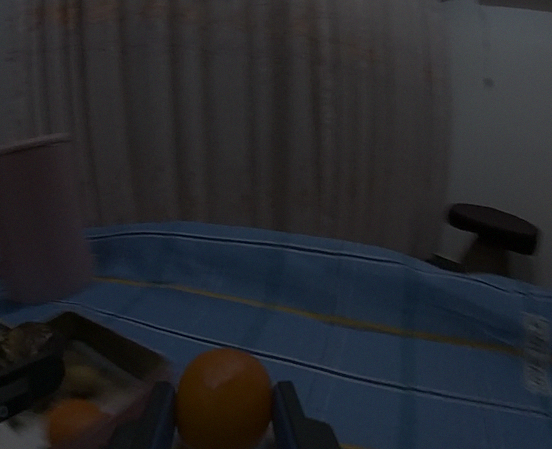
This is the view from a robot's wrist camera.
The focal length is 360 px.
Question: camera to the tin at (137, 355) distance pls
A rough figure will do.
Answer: Maybe 26 centimeters.

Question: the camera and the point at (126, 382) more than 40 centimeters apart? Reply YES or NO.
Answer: NO.

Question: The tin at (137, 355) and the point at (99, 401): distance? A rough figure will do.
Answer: approx 5 centimeters

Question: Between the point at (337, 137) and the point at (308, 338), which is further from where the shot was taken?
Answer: The point at (337, 137) is more distant.

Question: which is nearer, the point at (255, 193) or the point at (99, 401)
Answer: Should be the point at (99, 401).

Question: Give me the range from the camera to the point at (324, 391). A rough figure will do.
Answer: The point at (324, 391) sits about 27 centimeters away.

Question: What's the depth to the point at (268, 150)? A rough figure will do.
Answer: The point at (268, 150) sits about 143 centimeters away.

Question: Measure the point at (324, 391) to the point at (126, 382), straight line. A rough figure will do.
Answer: Just about 17 centimeters.

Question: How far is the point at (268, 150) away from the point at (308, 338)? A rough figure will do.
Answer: roughly 117 centimeters

